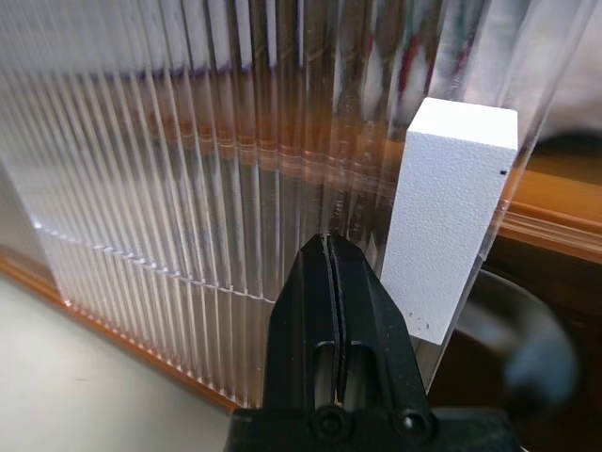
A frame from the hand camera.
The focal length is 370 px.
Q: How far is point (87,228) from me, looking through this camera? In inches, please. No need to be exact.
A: That's 8 in.
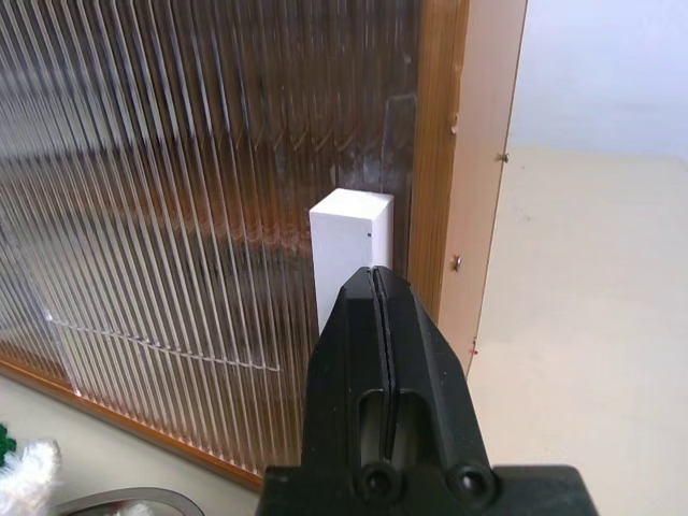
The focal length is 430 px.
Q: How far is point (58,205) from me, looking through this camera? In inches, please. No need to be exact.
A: That's 7 in.
